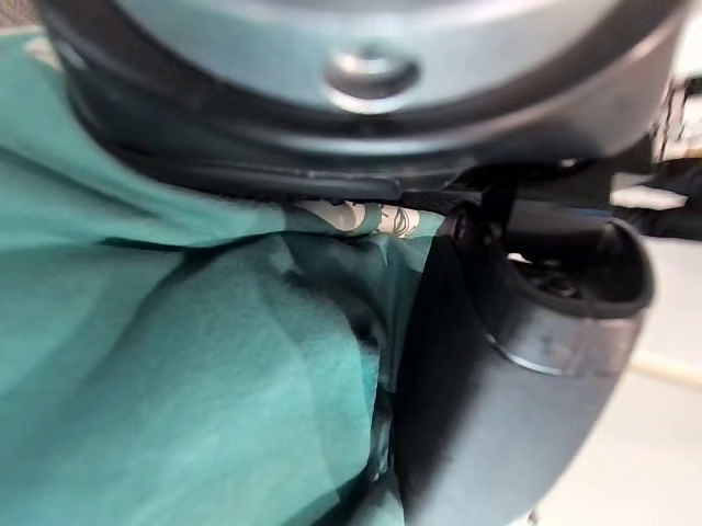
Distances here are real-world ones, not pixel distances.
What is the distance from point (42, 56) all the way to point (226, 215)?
38mm

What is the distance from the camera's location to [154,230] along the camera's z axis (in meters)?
0.063

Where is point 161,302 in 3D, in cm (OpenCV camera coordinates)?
(-3.8, 0.4, 6.1)

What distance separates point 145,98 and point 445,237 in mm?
53

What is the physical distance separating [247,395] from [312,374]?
1.2 cm

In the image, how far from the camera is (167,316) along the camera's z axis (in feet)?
0.197

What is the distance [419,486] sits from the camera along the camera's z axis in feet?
0.216

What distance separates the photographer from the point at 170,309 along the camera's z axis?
0.061 meters

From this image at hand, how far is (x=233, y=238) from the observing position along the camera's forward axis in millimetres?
69

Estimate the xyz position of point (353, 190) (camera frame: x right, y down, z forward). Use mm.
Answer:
(-2, -18, 64)

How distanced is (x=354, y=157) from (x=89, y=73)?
0.130ft

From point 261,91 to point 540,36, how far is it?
38mm

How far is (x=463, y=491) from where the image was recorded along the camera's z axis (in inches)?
2.45

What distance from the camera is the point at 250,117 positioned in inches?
2.00

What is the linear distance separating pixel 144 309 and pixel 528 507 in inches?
3.25

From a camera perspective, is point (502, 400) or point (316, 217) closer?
point (502, 400)

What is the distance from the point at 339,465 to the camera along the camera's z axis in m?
0.068

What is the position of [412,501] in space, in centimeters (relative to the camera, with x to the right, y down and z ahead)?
(1.0, 4.7, 6.9)

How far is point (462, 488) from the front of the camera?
0.203 feet

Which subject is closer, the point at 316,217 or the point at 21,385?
the point at 21,385
